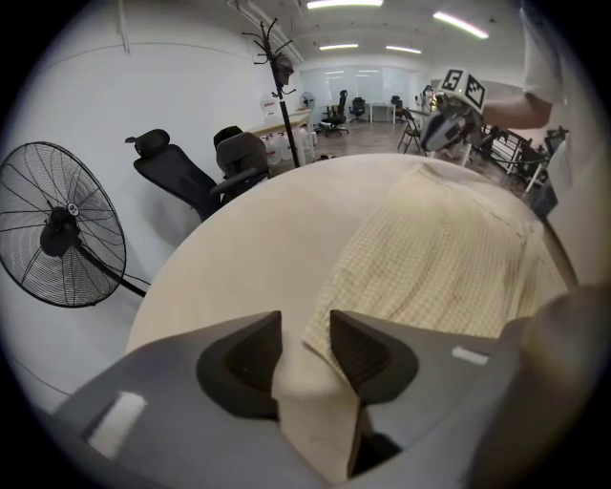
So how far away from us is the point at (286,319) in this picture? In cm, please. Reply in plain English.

The z-distance from the camera to the point at (286,319) is 12.7 cm.

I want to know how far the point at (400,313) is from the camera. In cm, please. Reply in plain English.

The depth of the point at (400,313) is 11.1 cm.

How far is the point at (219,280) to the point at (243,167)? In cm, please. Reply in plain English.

The distance of the point at (219,280) from the point at (243,167) is about 115.4 cm.

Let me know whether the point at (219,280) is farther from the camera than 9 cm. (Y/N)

Y.

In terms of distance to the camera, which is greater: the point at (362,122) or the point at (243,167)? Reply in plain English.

In this photo, of the point at (362,122) and the point at (243,167), the more distant one is the point at (362,122).

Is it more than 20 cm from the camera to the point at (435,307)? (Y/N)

N.

